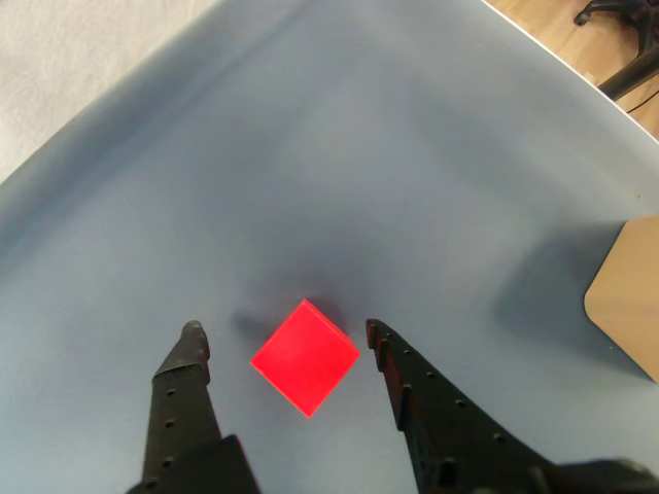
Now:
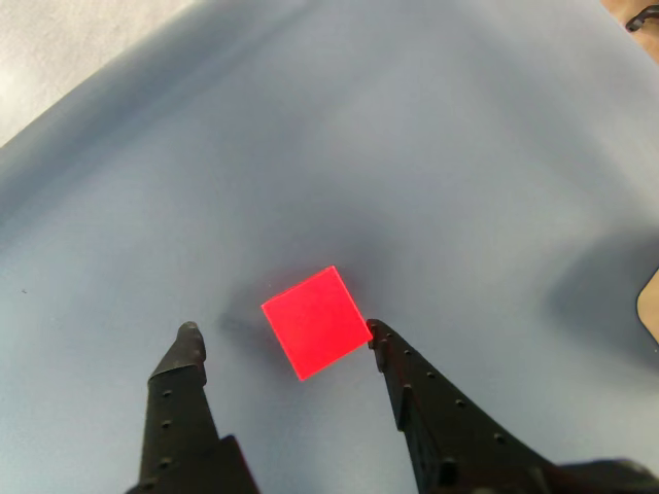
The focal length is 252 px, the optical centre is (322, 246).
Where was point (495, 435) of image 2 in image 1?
on the gripper
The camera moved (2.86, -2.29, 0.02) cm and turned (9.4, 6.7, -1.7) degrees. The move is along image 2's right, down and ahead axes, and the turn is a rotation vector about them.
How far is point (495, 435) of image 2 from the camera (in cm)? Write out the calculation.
Same point in image 1: it moves with the camera, so can't triangulate
Depth: about 6.3 cm
